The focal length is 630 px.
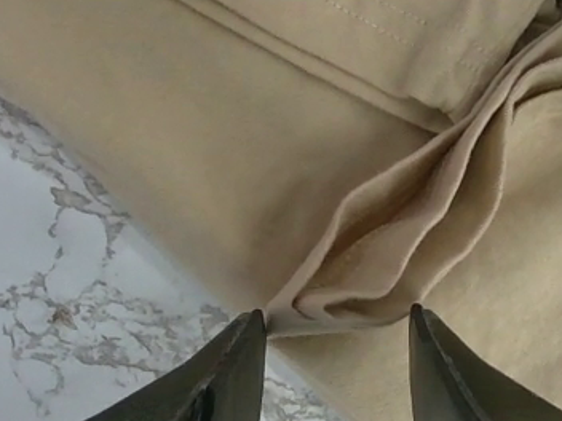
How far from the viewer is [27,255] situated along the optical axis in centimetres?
16.3

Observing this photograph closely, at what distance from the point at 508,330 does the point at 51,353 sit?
0.409 ft

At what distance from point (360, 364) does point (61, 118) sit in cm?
9.7

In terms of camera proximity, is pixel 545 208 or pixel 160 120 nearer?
pixel 160 120

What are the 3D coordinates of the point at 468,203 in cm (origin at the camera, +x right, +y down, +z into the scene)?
(4.9, -0.2, 15.9)

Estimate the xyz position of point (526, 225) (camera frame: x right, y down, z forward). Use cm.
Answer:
(7.2, 0.4, 17.7)

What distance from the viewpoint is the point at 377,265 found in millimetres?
150

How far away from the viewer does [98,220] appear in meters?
0.167

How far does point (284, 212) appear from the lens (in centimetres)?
17.1

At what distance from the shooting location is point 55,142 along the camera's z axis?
163 millimetres

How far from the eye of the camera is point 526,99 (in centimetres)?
16.6

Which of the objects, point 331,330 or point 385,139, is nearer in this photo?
point 331,330

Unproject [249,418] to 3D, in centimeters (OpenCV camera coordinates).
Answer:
(-0.6, 4.0, 11.9)

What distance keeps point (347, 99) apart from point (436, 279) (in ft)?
0.181

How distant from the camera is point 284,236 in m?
0.171

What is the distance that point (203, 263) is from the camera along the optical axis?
0.547ft

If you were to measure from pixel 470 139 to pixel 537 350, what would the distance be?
0.221 ft

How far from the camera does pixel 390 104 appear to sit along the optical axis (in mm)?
172

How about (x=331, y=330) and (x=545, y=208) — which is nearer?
(x=331, y=330)

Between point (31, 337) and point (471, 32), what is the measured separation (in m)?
0.140

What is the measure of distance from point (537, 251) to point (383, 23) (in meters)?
0.078
